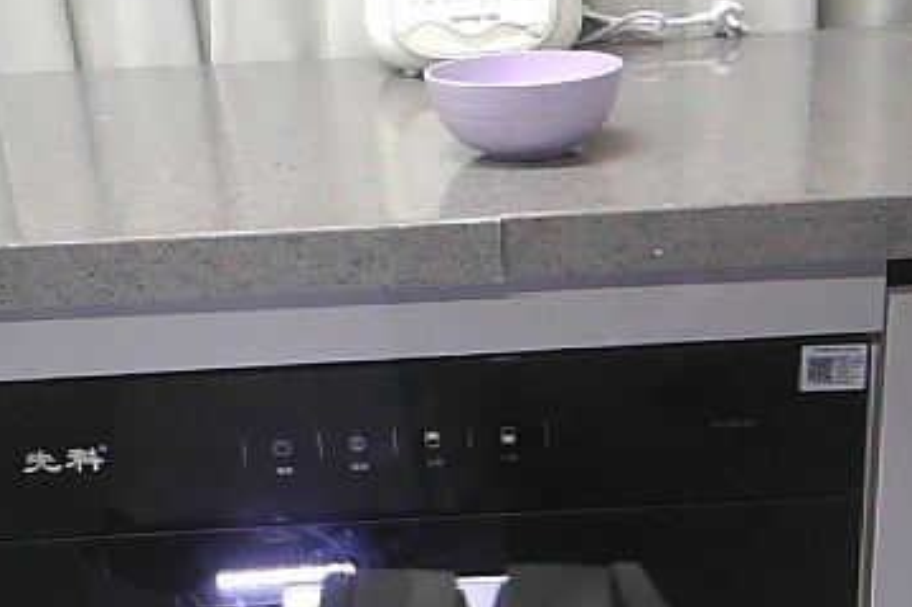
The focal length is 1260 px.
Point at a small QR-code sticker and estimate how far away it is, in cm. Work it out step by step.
Location: (831, 369)
Edges: (801, 368), (867, 368)
Span in the image = 867 - 801 = 66 px
Actual span ≈ 4.0 cm
Distance from the camera = focal length * actual span / span in the image = 1260 * 4.0 / 66 = 76.4 cm
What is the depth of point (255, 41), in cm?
132.7
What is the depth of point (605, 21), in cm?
130.3
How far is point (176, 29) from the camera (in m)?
1.33
